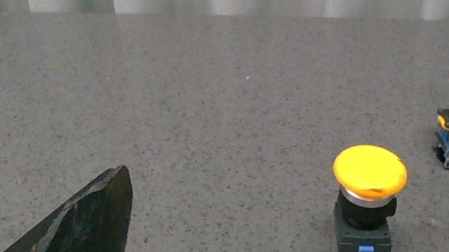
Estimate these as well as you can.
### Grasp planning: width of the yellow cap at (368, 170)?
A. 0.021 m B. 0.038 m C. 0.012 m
B

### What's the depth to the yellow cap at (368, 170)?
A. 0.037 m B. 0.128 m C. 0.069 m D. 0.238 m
D

